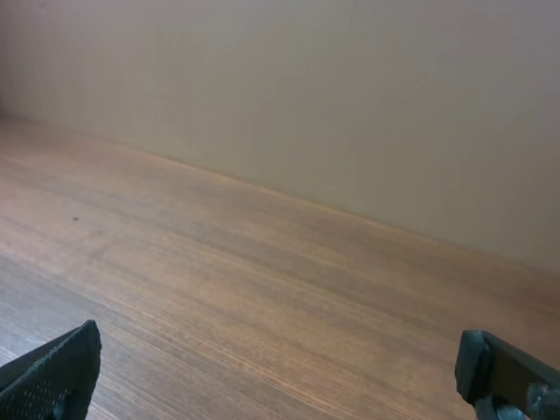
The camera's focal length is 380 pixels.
<question>Of the spot at pixel 492,32 and the spot at pixel 18,263, which lies nearer to the camera?
A. the spot at pixel 18,263
B. the spot at pixel 492,32</question>
<answer>A.</answer>
<question>Of the spot at pixel 46,246 and the spot at pixel 190,54, which lies nearer to the camera?
A. the spot at pixel 46,246
B. the spot at pixel 190,54</question>
<answer>A.</answer>
<question>Of the spot at pixel 198,348 and the spot at pixel 83,83, which lies nearer to the camera?
A. the spot at pixel 198,348
B. the spot at pixel 83,83</question>
<answer>A.</answer>
<question>From the spot at pixel 492,32, how far is the spot at pixel 190,54?
A. 684 millimeters
B. 479 millimeters</question>
<answer>B.</answer>
<question>What's the z-distance of the spot at pixel 421,323 from the camera?
A. 85 millimeters
B. 38 millimeters
C. 186 millimeters
D. 408 millimeters</question>
<answer>D.</answer>
